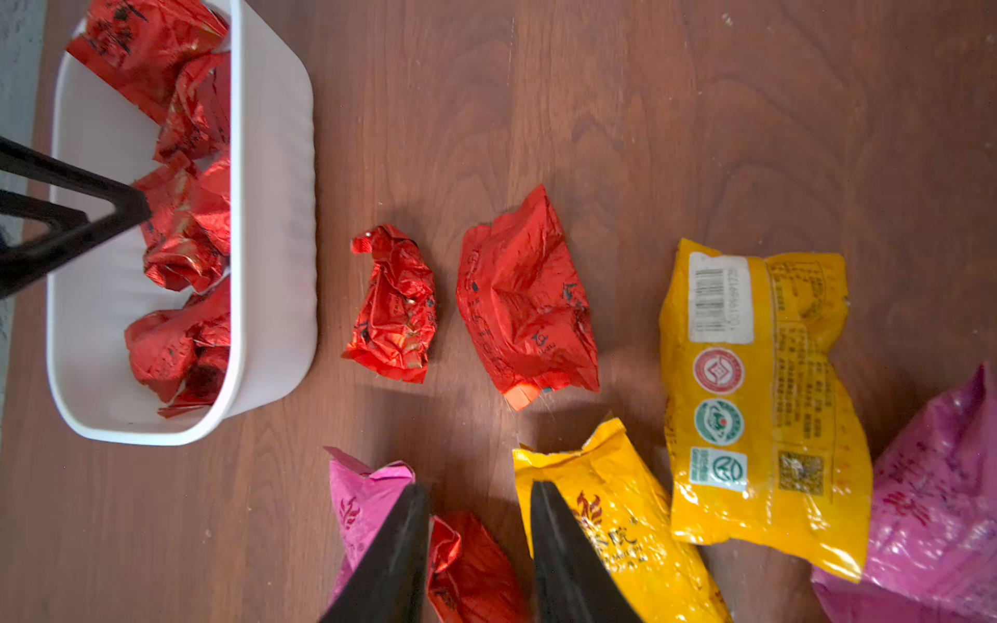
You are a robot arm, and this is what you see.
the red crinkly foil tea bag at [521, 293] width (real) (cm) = 6.8
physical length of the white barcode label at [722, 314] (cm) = 3.8
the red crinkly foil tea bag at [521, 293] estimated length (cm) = 9.9
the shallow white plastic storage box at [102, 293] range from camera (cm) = 25.6
